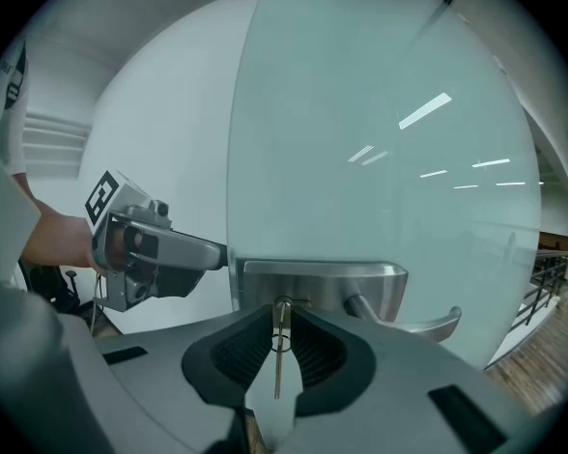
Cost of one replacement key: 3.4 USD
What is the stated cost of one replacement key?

3.4 USD

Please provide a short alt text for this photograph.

A gripper is positioned in front of a door lock with a lever handle.

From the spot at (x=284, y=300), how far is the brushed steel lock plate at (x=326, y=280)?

Roughly 45 mm.

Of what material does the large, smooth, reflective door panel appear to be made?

Glass

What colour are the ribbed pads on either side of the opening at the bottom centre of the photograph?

The ribbed pads are black.

